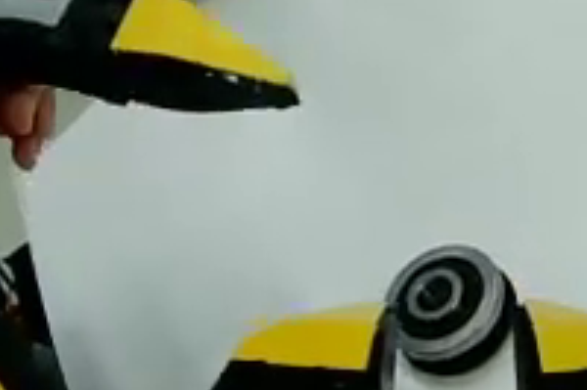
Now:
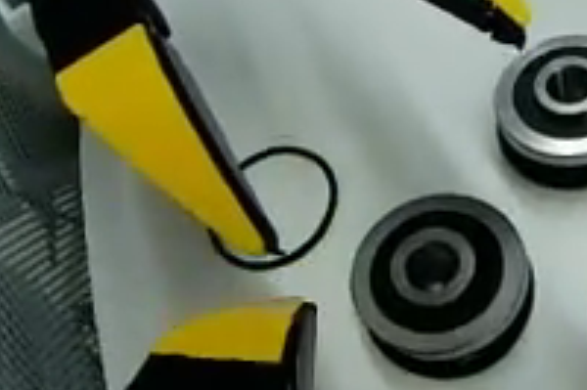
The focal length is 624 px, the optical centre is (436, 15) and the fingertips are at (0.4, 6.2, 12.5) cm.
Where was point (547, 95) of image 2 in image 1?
[421, 309]
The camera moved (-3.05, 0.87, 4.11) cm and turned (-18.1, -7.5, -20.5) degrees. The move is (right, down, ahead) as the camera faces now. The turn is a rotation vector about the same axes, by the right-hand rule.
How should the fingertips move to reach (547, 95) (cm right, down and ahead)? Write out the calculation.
Match in image 1: (421, 309)
Lens distortion: too large to triangulate
Depth by eye ≈ 15.9 cm
Right of the camera = (x − centre x) × depth / focal length = (547 − 436) × 15.9 / 624 = 2.8 cm
Down from the camera = (y − centre y) × depth / focal length = (95 − 15) × 15.9 / 624 = 2.0 cm
Offset = (right, down, depth) − fingertips = (2.8, 2.0, 15.9) − (0.4, 6.2, 12.5) = (2.4, -4.2, 3.4) cm
Would the fingertips close on that exact spot? no
